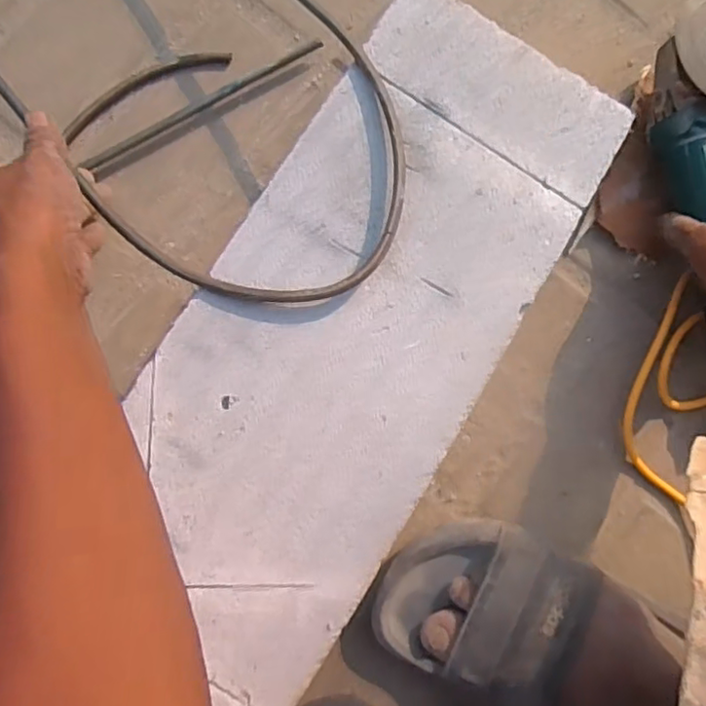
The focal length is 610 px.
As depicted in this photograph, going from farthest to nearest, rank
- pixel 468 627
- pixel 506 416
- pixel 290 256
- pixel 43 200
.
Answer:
pixel 506 416 > pixel 468 627 > pixel 290 256 > pixel 43 200

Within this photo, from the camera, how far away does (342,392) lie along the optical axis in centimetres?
42.1

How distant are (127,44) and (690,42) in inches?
16.99

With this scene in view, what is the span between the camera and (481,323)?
0.42 metres

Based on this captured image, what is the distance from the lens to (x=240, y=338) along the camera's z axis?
41.7 centimetres

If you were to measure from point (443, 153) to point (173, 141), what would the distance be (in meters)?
0.22

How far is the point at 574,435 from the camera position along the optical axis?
1.635ft

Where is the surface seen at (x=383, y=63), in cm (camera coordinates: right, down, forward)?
(2.3, -20.9, 41.5)

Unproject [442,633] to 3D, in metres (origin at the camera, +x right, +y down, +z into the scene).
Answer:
(0.069, 0.201, 0.463)

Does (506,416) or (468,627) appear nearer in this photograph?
(468,627)

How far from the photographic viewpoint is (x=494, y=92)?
41.8 cm

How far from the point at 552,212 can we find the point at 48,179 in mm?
327

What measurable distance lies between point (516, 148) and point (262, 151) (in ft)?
0.67

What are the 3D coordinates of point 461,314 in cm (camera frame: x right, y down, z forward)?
(7.8, -3.0, 42.3)

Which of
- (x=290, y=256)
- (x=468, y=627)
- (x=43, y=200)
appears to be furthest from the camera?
(x=468, y=627)

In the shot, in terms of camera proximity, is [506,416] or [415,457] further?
[506,416]

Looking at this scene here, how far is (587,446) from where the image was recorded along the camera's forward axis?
49.9 cm

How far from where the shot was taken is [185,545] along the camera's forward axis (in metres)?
0.41

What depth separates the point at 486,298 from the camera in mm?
423

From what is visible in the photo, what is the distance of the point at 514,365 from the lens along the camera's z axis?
502 mm

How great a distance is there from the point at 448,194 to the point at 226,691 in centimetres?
36.0

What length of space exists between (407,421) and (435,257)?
0.381 feet

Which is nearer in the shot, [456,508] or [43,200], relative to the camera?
[43,200]
